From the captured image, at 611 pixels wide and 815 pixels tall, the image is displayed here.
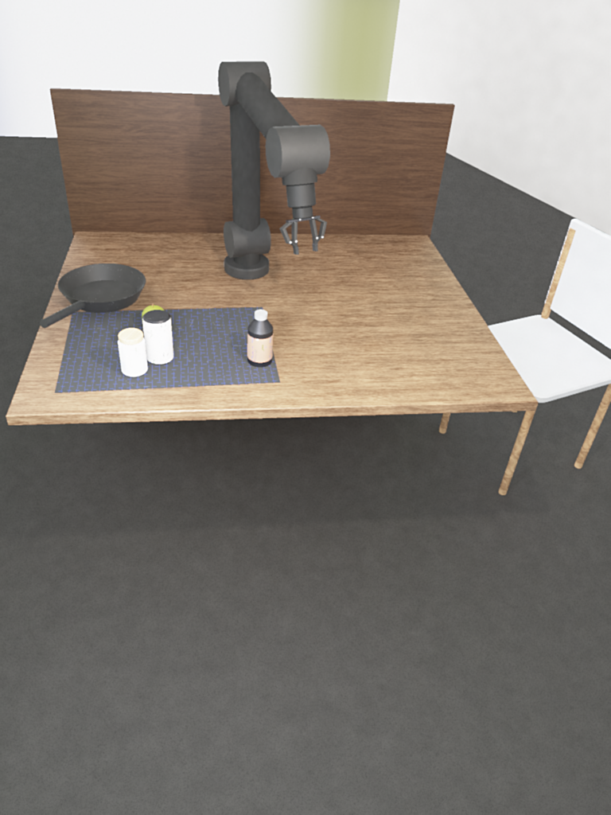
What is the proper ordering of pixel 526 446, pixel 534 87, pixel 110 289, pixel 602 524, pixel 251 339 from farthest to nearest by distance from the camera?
pixel 534 87 → pixel 526 446 → pixel 602 524 → pixel 110 289 → pixel 251 339

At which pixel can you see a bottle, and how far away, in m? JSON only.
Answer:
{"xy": [260, 341], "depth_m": 1.583}

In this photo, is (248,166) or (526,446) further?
(526,446)

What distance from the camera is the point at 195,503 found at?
226.7 cm

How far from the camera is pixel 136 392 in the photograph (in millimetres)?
1517

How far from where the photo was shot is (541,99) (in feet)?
15.63

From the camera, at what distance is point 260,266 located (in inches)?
78.98

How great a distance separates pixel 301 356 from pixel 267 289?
1.234ft

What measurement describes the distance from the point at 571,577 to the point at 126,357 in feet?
5.12

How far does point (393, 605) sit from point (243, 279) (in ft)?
3.60

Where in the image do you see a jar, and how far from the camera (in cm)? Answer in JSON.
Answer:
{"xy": [132, 352], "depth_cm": 151.7}

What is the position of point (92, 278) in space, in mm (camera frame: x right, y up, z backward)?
(-628, 379, -1922)

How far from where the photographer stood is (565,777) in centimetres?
161.7

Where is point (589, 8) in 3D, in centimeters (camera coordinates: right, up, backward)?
(185.5, 260.9, -425.7)

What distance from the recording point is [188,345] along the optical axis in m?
1.69

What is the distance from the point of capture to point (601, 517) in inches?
92.01

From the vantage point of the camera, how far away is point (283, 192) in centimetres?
221.0

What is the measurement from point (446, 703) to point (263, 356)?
41.34 inches

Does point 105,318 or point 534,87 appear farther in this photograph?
point 534,87
